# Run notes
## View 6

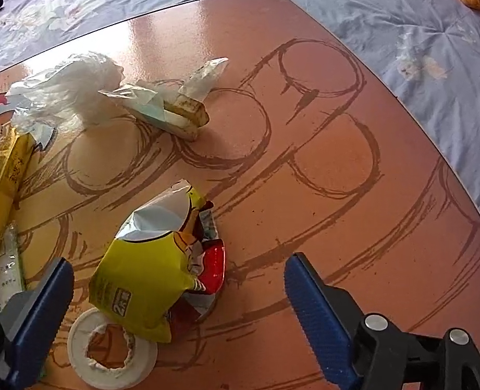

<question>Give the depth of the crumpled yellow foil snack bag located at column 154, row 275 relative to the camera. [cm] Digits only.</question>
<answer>11.4</answer>
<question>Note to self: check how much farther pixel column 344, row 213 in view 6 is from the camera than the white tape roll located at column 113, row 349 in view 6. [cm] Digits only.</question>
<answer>4.0</answer>
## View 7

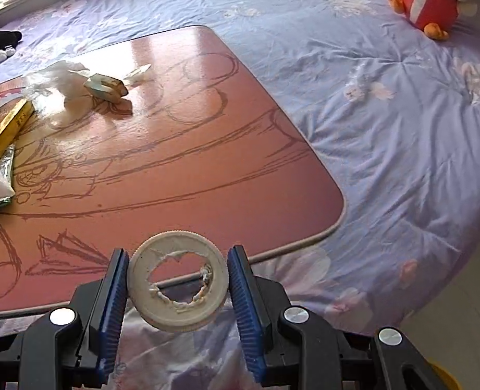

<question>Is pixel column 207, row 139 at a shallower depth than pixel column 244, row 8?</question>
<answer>yes</answer>
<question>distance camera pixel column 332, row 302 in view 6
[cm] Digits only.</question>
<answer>8.7</answer>
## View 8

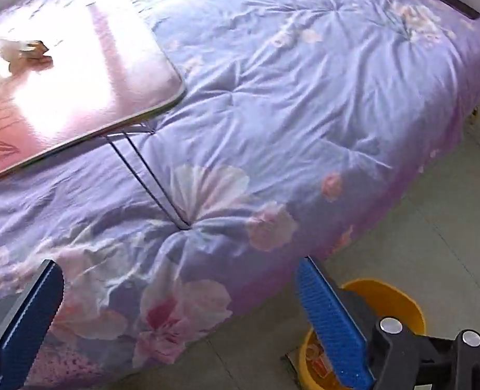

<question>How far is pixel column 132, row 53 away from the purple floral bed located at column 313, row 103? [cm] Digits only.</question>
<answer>38.2</answer>
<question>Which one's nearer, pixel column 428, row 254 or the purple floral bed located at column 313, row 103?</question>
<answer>purple floral bed located at column 313, row 103</answer>
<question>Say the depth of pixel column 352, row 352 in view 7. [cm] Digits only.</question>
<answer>7.5</answer>
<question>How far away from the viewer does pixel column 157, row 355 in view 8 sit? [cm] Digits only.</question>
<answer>44.3</answer>
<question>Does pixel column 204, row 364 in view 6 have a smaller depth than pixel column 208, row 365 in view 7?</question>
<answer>yes</answer>
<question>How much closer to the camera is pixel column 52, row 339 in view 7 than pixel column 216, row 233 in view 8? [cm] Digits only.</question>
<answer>40.7</answer>
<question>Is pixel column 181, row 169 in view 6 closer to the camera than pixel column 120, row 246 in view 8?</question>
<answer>yes</answer>
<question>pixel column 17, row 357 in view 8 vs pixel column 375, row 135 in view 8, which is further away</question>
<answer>pixel column 375, row 135 in view 8</answer>
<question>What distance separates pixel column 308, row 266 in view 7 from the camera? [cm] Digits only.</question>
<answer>45.8</answer>
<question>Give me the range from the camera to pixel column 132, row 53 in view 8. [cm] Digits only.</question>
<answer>30.2</answer>
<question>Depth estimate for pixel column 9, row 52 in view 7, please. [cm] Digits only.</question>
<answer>100.9</answer>
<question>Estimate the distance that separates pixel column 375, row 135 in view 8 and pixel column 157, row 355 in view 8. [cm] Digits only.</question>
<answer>52.2</answer>
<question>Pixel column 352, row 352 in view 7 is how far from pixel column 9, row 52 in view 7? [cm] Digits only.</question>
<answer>151.4</answer>
